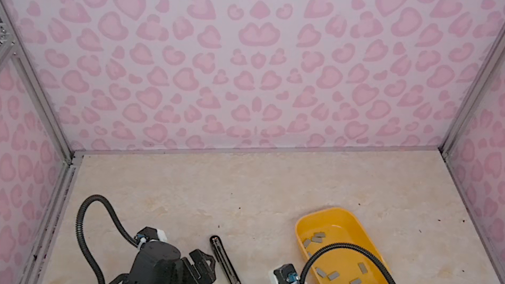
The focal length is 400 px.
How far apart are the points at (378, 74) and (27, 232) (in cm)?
103.8
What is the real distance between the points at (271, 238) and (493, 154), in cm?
64.2
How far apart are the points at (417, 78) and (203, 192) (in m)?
0.667
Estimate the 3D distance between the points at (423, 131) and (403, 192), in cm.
23.3
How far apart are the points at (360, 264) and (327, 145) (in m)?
0.429
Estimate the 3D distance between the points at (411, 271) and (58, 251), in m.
0.890
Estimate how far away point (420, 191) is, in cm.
113.6
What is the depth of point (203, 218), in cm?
108.1
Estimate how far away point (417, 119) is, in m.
1.191
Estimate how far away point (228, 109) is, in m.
1.150
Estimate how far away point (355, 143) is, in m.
1.260
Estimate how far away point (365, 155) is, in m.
1.233
